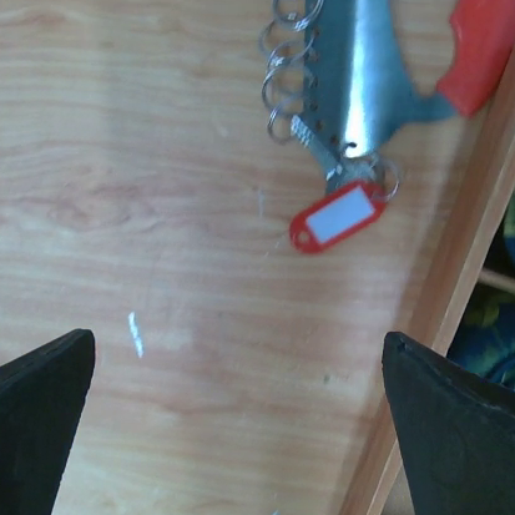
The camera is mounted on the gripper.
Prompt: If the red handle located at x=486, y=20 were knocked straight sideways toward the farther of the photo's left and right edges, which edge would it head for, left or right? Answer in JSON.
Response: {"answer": "left"}

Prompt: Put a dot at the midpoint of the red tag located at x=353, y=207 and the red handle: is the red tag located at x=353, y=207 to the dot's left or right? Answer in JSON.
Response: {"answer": "left"}

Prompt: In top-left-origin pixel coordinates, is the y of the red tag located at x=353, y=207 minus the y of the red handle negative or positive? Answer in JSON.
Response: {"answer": "positive"}

